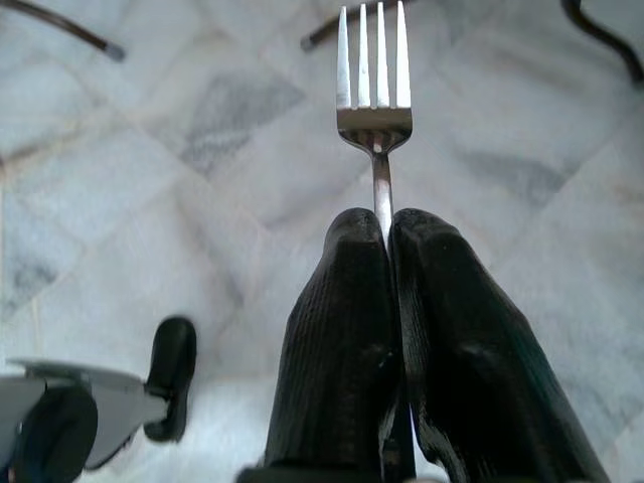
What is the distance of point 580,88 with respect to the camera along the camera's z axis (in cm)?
82.7

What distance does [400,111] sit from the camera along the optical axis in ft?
0.393

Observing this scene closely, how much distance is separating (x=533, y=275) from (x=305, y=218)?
1.293ft

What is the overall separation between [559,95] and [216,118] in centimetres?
69.0

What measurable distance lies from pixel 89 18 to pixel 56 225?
1.483ft

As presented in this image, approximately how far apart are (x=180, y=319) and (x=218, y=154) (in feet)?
0.981

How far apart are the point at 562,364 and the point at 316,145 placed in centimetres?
54.8

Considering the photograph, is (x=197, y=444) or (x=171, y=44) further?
(x=171, y=44)

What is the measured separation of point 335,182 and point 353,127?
1.966 ft

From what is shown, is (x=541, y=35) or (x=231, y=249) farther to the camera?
(x=541, y=35)

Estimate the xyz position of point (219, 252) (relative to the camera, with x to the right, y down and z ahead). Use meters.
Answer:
(-0.172, 0.029, 0.695)

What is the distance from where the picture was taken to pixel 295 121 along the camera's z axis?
0.745 meters

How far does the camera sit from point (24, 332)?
0.676 metres

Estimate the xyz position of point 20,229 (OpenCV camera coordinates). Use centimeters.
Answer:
(-53.4, -1.0, 71.9)

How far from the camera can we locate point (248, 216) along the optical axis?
27.84 inches

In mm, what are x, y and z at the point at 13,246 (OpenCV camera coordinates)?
(-542, 19, 712)

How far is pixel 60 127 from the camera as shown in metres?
0.769

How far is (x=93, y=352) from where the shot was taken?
2.178 feet

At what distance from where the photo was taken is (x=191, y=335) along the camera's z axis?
647 millimetres

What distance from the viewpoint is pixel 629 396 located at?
24.58 inches
